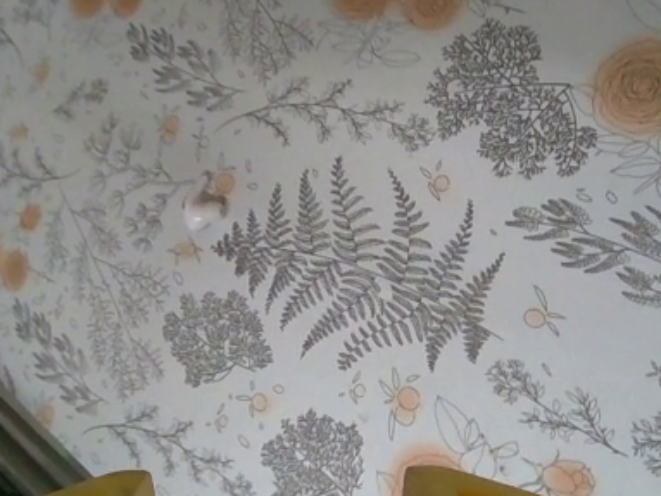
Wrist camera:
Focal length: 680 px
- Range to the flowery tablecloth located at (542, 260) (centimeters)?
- The flowery tablecloth located at (542, 260) sits about 29.4 cm away.
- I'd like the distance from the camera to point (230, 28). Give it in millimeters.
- Depth: 390 mm.
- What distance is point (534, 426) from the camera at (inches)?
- Point (534, 426) sits about 11.3 in away.
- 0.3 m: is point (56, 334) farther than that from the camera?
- yes
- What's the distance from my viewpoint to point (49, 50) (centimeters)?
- It's about 46.7 cm away.
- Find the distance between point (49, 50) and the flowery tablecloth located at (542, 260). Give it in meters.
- Somewhere around 0.370 m.
